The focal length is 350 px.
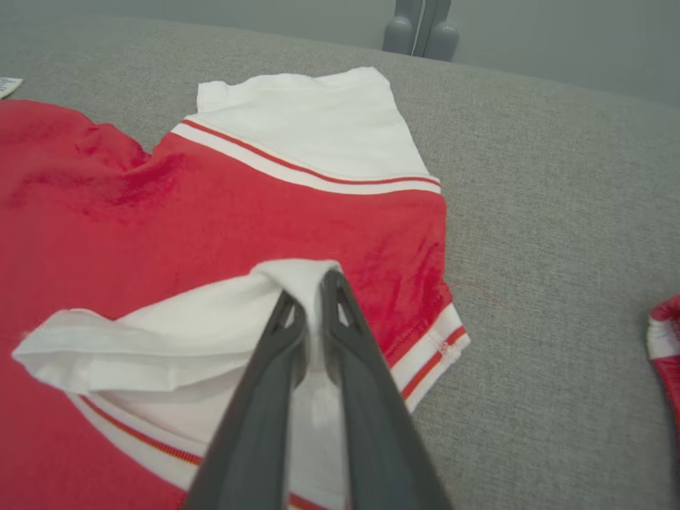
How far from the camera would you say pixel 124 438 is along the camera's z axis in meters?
0.12

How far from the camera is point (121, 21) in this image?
0.983 feet

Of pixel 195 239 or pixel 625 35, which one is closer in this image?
pixel 195 239

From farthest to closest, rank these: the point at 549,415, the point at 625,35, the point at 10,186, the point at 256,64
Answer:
the point at 625,35 > the point at 256,64 > the point at 10,186 > the point at 549,415

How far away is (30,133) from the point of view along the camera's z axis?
0.663 ft

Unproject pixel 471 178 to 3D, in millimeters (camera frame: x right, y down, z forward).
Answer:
(77, -45, 218)

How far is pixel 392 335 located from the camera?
6.40 inches

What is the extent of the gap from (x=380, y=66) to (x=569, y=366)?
241mm

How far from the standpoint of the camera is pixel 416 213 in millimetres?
185

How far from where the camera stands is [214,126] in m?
0.21

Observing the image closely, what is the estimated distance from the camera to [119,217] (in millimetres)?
185

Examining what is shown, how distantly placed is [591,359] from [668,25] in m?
0.50

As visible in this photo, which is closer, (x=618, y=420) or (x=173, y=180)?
(x=618, y=420)

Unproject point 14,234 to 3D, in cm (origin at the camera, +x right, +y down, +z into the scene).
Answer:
(-18.0, -1.2, 17.2)

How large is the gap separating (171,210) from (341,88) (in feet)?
0.49

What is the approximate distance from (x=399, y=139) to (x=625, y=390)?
172mm

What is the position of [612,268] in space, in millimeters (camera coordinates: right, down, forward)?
(141, 7, 195)

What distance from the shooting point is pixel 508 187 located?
217 mm

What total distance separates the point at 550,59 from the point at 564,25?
0.05 m

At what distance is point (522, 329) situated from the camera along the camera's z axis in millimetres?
177

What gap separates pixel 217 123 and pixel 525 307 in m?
0.20

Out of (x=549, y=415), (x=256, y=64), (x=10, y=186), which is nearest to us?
(x=549, y=415)

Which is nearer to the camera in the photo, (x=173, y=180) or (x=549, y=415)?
(x=549, y=415)
